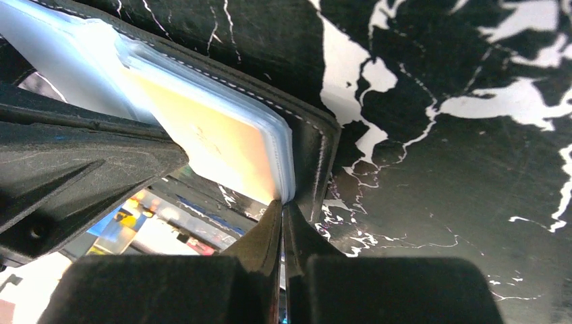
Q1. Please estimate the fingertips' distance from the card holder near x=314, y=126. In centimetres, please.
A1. 7.9

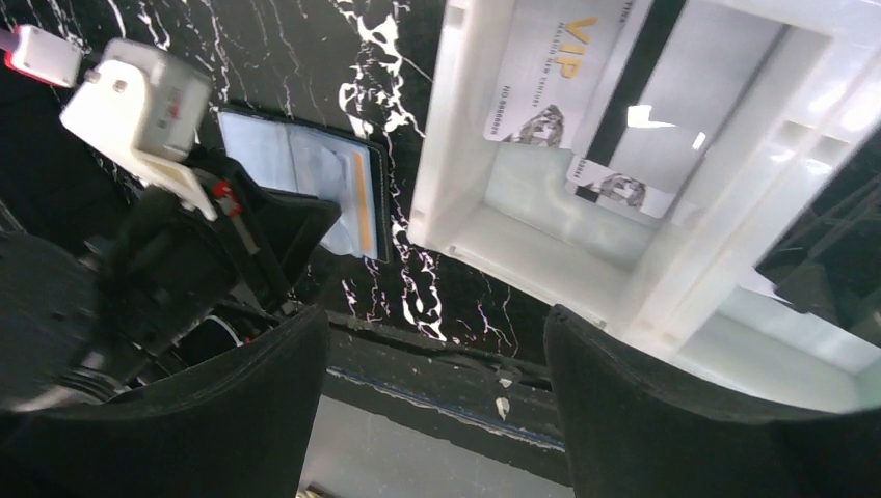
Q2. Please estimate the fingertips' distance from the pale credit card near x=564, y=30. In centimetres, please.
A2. 13.6

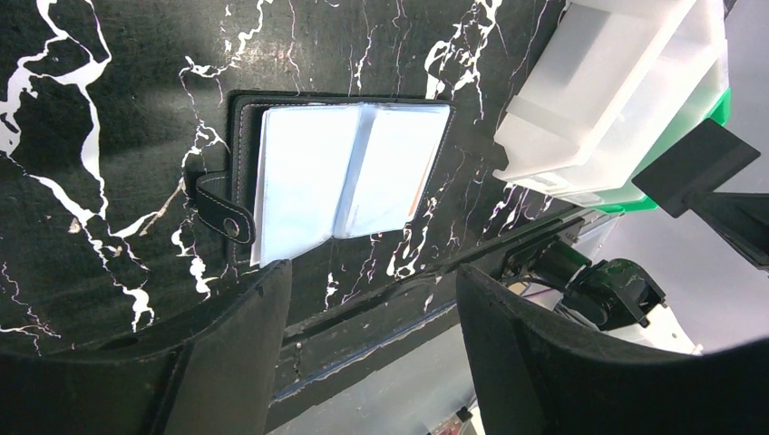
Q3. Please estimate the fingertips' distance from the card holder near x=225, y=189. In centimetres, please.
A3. 10.1

